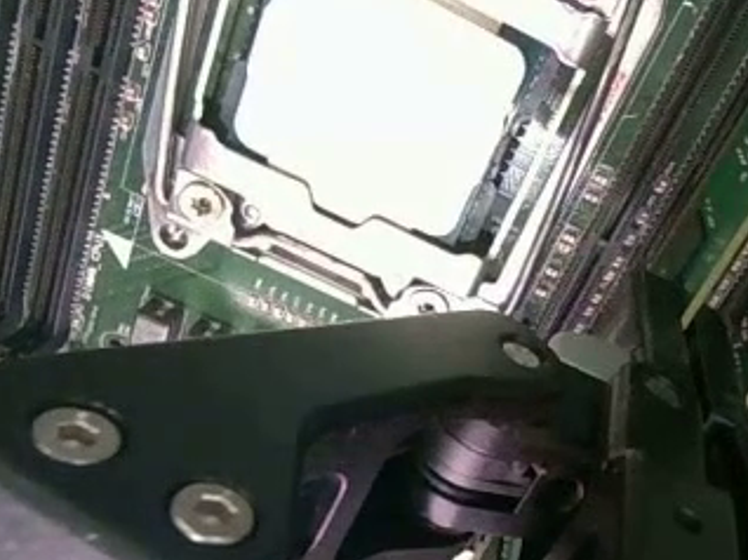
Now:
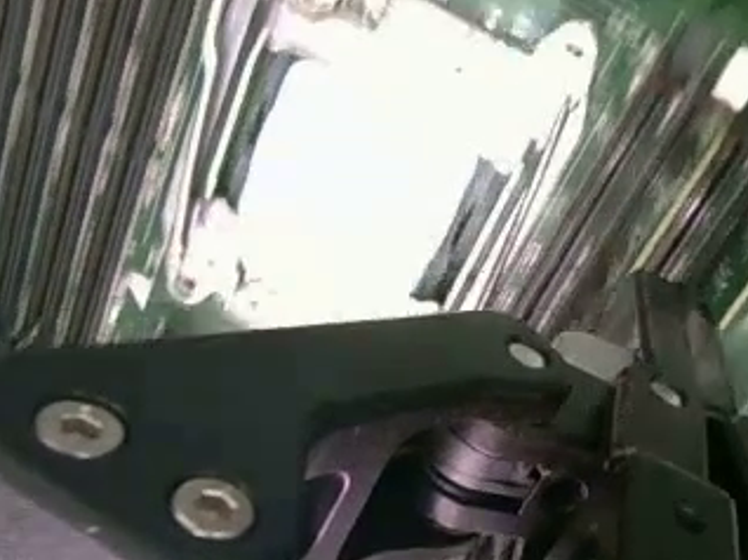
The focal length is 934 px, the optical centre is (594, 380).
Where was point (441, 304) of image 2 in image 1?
[484, 251]
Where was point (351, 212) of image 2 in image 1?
[373, 133]
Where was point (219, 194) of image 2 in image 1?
[209, 117]
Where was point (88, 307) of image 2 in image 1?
[57, 269]
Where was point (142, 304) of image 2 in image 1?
[123, 263]
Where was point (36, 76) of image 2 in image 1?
out of view
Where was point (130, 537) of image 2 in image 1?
on the gripper
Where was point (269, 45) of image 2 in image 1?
out of view
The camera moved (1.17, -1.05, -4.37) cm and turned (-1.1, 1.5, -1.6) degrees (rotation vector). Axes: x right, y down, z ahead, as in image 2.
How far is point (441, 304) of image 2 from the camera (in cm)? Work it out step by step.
Match in image 1: (484, 251)
Lens distortion: small
Corrected for the turn = (484, 251) rotated by (1.1, -1.5, 1.6) degrees = (463, 229)
Parallax in y = 229 - 304 = -75 px
Pixels from centre = 229 - 380 = -151 px
Depth = (focal length · move down - pixels from centre · move ahead) / parallax = (934 · (-1.05) - (-151) · (-4.37)) / (-75) = (-980.7 - 659.87) / (-75) = -1640.57 / (-75) = 21.9 cm
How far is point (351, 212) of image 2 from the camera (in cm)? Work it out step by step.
Match in image 1: (373, 133)
Lens distortion: small
Corrected for the turn = (373, 133) rotated by (1.1, -1.5, 1.6) degrees = (353, 106)
Parallax in y = 106 - 212 = -106 px
Pixels from centre = 106 - 380 = -274 px
Depth = (focal length · move down - pixels from centre · move ahead) / parallax = (934 · (-1.05) - (-274) · (-4.37)) / (-106) = (-980.7 - 1197.38) / (-106) = -2178.08 / (-106) = 20.5 cm
